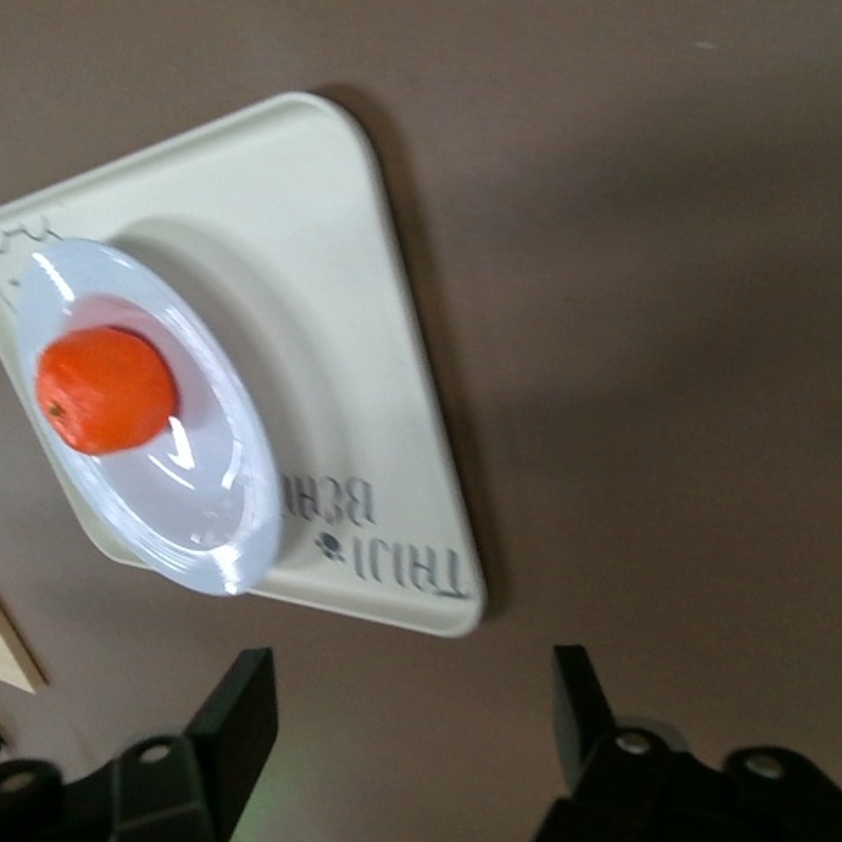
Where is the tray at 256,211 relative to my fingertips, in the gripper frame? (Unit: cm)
8.1 cm to the left; 14.0 cm up; 16.7 cm forward

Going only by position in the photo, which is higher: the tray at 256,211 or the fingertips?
The tray at 256,211

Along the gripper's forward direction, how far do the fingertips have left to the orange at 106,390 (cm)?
21.1 cm

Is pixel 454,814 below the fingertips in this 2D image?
Yes

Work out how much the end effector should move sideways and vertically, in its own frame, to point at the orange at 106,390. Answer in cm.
17.8 cm to the left; 5.4 cm up

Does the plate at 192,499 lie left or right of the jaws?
Left

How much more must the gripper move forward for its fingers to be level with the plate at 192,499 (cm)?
28.6 cm

